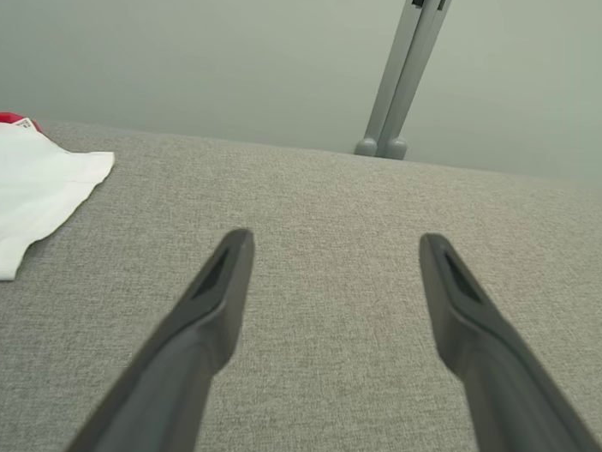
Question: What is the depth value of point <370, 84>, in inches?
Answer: 25.8 in

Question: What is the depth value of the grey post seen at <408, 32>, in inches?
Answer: 24.2 in

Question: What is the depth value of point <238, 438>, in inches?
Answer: 7.0 in

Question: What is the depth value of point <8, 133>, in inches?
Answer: 10.9 in

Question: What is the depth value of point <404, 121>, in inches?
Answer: 28.5 in

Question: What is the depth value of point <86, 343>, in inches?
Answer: 7.8 in

